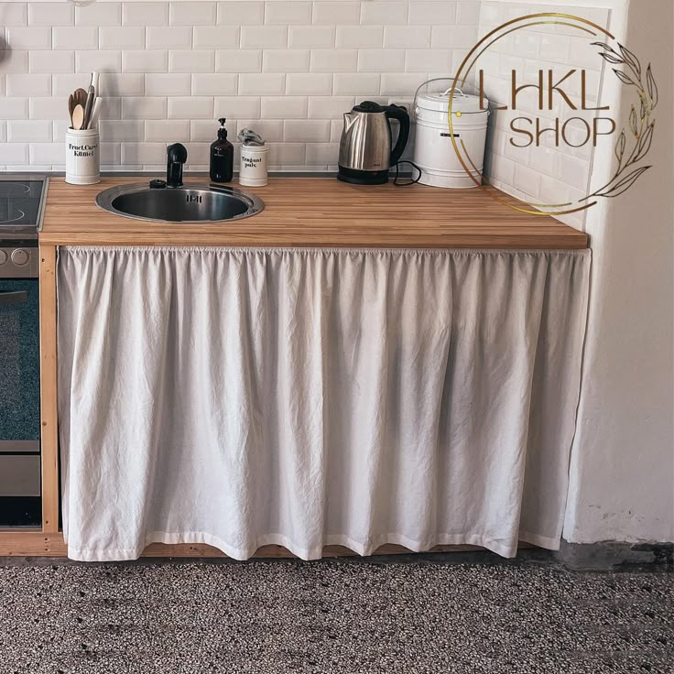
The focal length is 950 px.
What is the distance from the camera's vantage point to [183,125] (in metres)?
3.04

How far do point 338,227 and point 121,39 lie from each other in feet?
3.43

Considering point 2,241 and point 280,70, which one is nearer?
point 2,241

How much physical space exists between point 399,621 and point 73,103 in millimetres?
1767

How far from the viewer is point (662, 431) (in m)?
2.59

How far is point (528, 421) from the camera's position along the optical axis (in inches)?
102

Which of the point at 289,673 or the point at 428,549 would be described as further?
the point at 428,549

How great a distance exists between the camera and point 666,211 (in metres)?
2.42

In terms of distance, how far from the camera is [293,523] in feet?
8.53

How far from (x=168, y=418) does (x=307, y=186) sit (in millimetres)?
901

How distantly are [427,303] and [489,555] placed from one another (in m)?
0.80

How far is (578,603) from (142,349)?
1342 millimetres

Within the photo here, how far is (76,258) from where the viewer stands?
92.6 inches

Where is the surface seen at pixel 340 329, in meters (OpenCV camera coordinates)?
(0.01, -0.02, 2.49)

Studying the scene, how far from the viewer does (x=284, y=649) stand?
231cm

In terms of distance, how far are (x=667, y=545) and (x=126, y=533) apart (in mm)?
1517

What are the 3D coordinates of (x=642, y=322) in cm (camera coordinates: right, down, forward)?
(80, -4, 250)

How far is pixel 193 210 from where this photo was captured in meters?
2.90

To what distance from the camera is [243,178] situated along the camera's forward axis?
295cm

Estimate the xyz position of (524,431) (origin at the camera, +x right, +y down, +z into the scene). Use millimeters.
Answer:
(506, 256, 2559)

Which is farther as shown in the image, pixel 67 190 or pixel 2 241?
pixel 67 190
